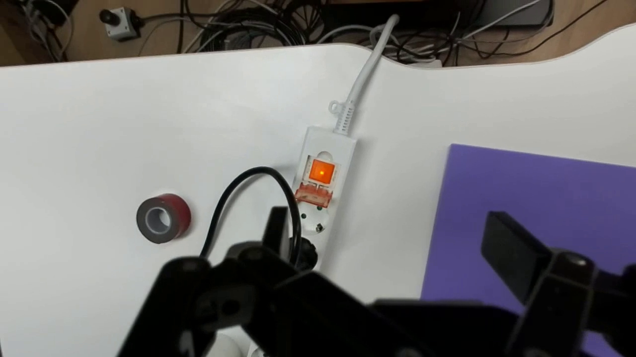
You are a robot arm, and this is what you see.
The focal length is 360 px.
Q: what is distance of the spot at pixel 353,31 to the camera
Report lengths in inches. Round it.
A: Looks like 41 in.
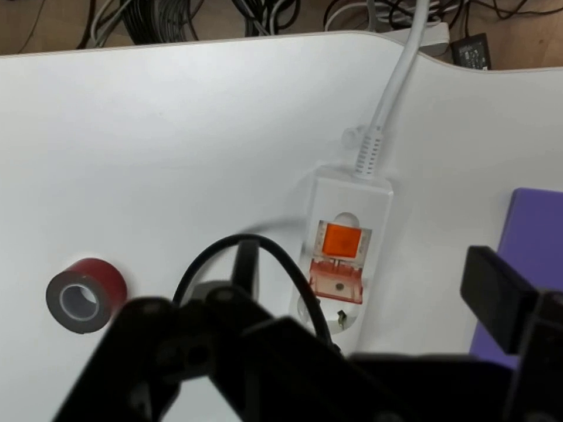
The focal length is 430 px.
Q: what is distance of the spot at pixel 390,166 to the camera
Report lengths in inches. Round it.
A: Looks like 11 in.
